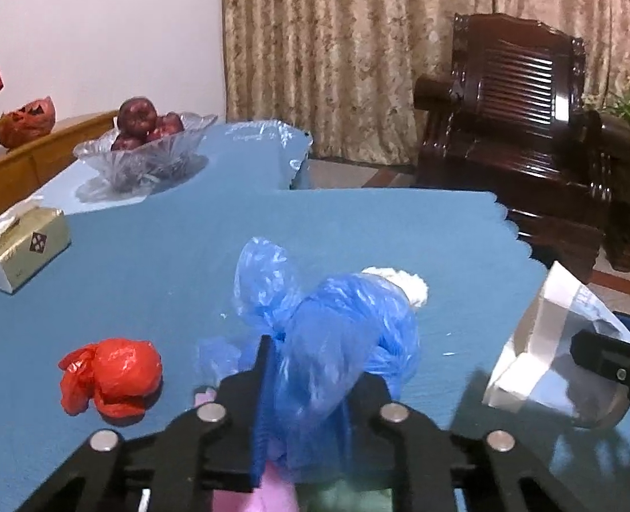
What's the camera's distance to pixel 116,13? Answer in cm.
Around 130.0cm
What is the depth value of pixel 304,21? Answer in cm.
Around 186.3cm
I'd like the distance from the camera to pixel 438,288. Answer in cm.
Around 30.0cm
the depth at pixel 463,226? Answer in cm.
Around 38.5cm
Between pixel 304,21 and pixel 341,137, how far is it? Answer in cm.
Around 81.0cm
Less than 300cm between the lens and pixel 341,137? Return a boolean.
True
